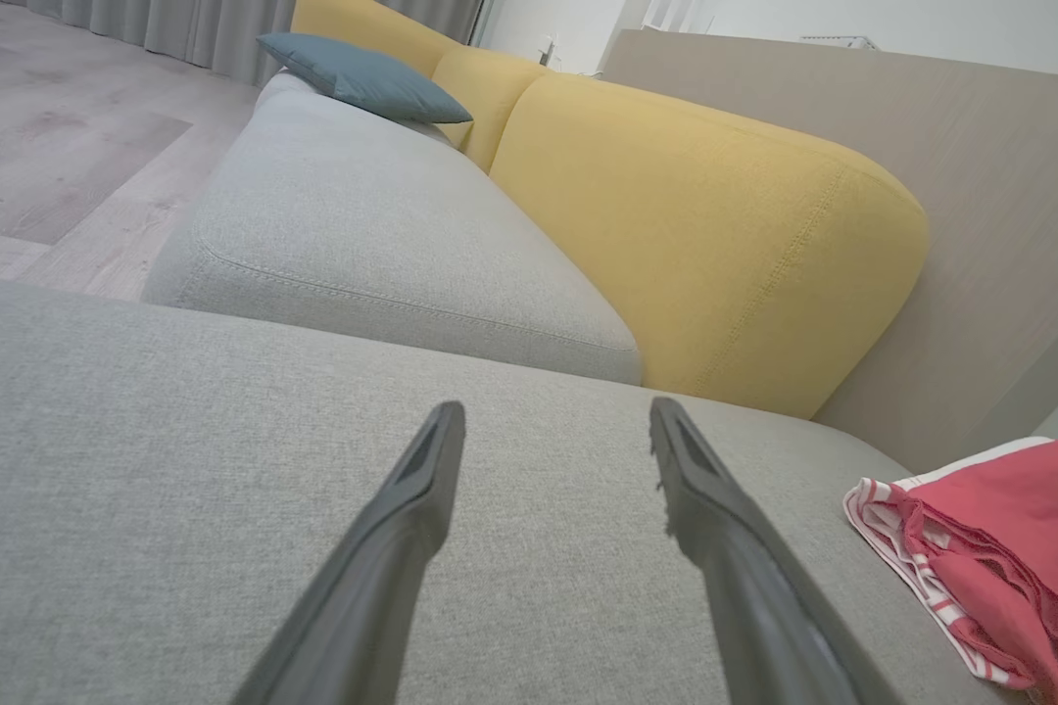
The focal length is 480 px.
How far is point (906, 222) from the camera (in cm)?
61.3
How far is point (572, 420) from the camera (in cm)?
32.7
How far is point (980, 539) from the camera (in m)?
0.317
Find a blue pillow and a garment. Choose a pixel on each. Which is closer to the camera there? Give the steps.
Blue pillow: at (358, 79), depth ≈ 128.5 cm
Garment: at (1004, 557), depth ≈ 30.5 cm
Comparison: 30.5 < 128.5
Closer to the camera: garment
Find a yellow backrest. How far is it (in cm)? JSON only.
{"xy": [709, 225], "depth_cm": 66.6}
